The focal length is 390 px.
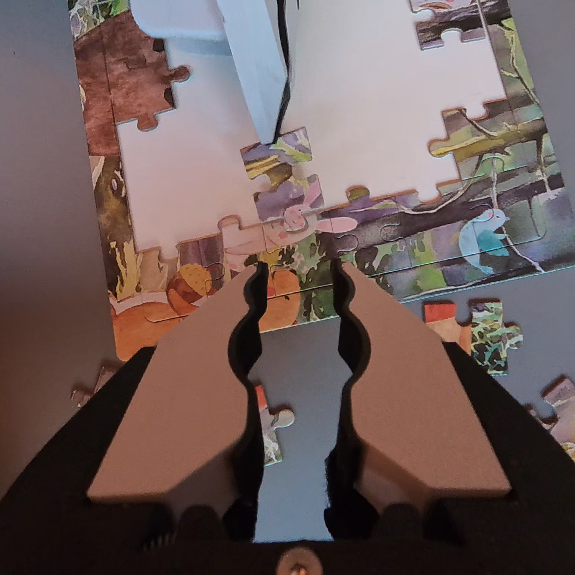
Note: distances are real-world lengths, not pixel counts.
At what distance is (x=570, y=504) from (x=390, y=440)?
0.094 ft

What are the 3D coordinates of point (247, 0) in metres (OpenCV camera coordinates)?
(-0.013, -0.100, 0.142)

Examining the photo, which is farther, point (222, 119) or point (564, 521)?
point (222, 119)

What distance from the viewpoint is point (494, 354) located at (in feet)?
0.542

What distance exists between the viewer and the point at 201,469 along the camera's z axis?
2.61 inches

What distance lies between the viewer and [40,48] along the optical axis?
8.50 inches

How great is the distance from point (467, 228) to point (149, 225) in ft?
0.489

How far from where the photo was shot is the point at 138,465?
0.223 ft

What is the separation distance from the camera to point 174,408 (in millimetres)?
78

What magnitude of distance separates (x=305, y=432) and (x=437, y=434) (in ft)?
0.355

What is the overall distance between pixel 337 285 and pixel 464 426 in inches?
2.51

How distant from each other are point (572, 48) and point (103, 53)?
0.231 metres

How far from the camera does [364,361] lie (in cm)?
8.9

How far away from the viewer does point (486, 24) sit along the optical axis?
189mm

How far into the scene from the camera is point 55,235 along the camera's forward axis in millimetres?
198

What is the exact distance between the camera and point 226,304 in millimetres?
110

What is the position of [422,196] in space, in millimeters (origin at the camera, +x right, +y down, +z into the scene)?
(63, -41, 180)

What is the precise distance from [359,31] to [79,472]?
0.705 feet

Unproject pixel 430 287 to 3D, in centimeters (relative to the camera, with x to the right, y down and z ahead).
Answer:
(6.5, 0.1, 17.3)
